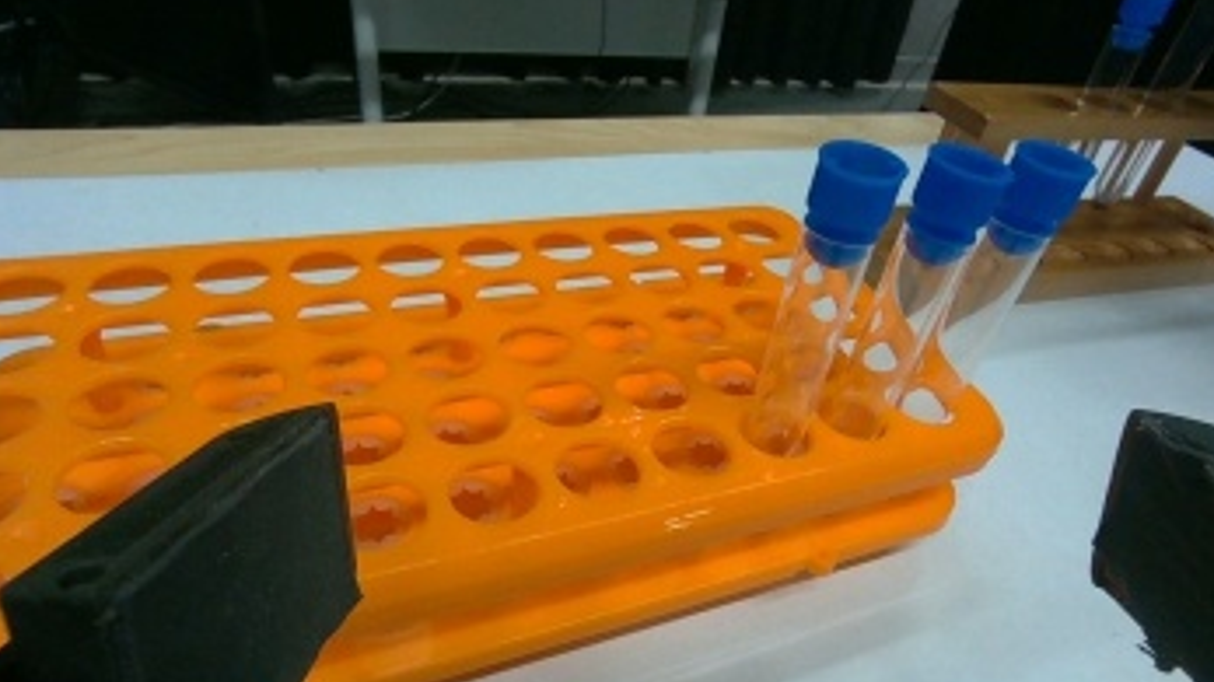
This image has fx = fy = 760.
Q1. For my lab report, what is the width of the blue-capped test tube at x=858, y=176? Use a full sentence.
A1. To fit around the blue-capped test tube at x=858, y=176, the fingers should spread 13 millimetres.

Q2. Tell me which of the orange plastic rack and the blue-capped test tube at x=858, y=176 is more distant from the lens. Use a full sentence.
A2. For the orange plastic rack versus the blue-capped test tube at x=858, y=176, the deeper object is the orange plastic rack.

